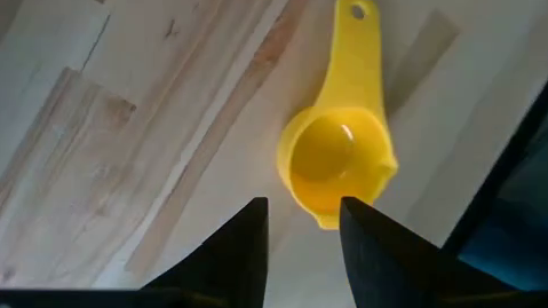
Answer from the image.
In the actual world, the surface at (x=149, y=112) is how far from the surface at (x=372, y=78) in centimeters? 14.4
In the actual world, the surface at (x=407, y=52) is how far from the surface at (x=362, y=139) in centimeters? 7.5
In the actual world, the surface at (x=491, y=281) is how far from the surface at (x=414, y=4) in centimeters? 24.8
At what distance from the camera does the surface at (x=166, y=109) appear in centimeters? 22.9
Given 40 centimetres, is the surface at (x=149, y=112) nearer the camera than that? yes
